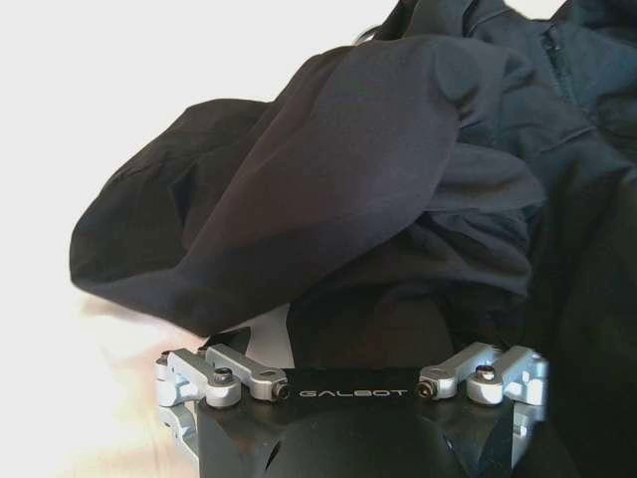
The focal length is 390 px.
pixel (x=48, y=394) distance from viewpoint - 21.4 centimetres
